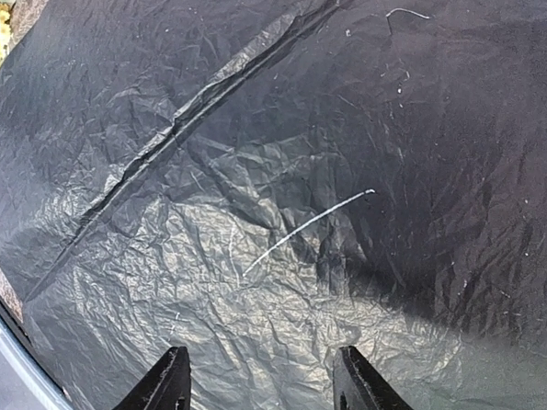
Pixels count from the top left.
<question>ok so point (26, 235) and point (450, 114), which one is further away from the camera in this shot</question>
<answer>point (26, 235)</answer>
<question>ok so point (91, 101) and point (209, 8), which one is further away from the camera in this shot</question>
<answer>point (91, 101)</answer>
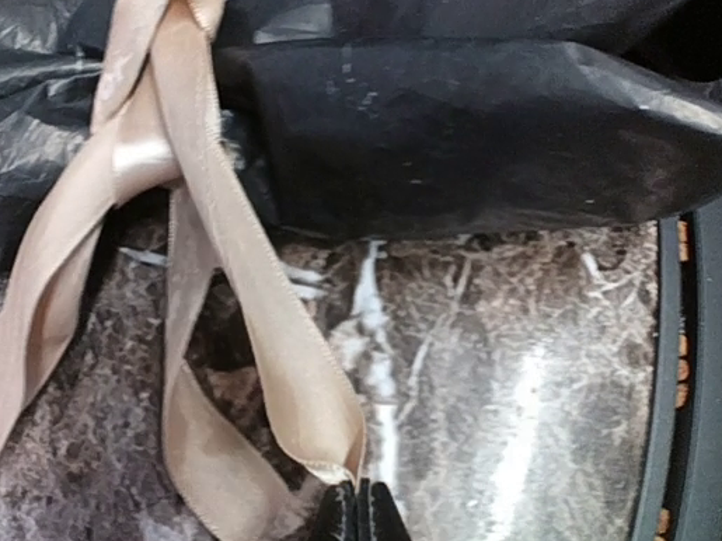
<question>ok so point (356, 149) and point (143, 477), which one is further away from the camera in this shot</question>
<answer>point (143, 477)</answer>
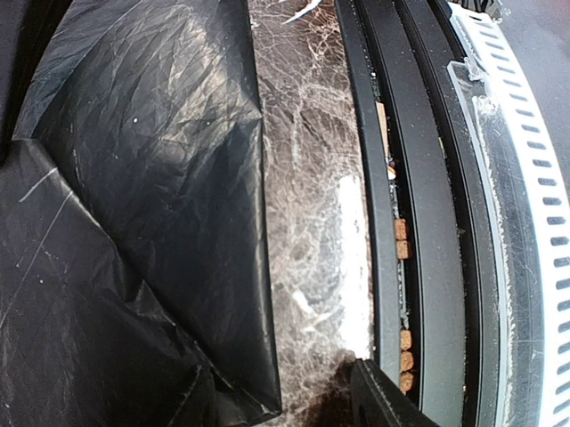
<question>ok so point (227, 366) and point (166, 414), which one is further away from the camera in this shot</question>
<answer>point (227, 366)</answer>
